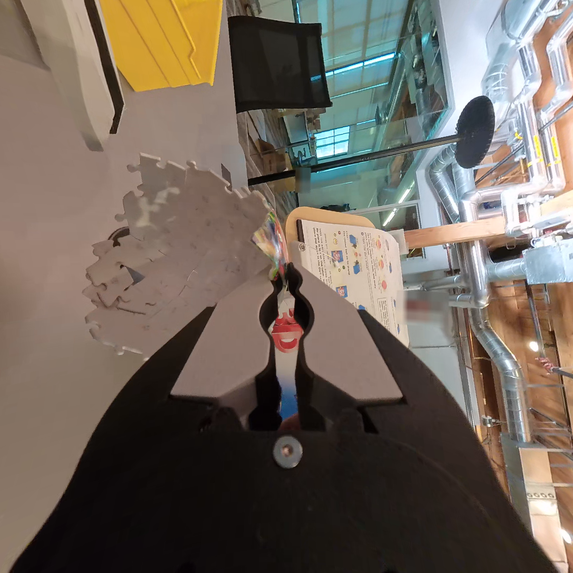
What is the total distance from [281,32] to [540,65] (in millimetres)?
3123

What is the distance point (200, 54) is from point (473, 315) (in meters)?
3.964

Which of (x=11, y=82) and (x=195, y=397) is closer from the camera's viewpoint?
(x=195, y=397)

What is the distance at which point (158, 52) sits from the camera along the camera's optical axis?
26.4 cm

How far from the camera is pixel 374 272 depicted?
0.476m

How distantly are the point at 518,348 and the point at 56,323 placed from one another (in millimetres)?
4839

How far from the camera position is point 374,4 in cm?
436.7

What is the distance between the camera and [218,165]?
0.536 metres

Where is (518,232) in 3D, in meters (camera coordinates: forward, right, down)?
(2.165, 2.090, -0.491)

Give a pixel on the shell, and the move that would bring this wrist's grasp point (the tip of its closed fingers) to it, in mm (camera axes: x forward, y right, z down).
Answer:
[173,257], offset (22, -82, -7)

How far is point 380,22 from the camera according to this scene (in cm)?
466.5

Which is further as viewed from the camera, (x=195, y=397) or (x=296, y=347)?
(x=296, y=347)

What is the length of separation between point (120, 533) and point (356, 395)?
5.4 centimetres

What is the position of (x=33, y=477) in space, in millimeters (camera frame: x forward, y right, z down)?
(166, -175, 132)

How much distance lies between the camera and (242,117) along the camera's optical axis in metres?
3.111

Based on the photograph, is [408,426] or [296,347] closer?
[408,426]

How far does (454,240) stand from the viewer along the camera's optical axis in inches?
100.93

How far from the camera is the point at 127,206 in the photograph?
160 millimetres
